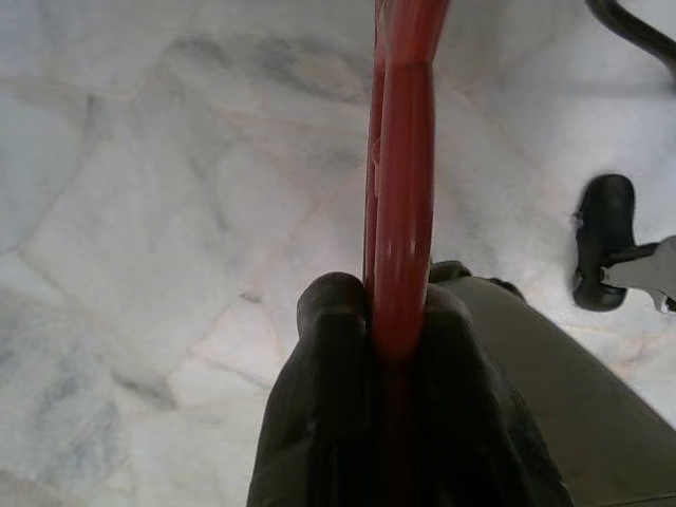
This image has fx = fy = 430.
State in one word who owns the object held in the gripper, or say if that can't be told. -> Unknown
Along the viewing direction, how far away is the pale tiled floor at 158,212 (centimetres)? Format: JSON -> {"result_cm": 65.1}
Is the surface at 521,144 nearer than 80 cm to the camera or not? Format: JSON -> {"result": true}
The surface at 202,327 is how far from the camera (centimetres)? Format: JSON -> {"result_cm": 67.8}
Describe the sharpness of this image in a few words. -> Slightly soft and grainy
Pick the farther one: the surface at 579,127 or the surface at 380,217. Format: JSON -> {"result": "surface at 579,127"}
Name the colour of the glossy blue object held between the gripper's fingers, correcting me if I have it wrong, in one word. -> Red
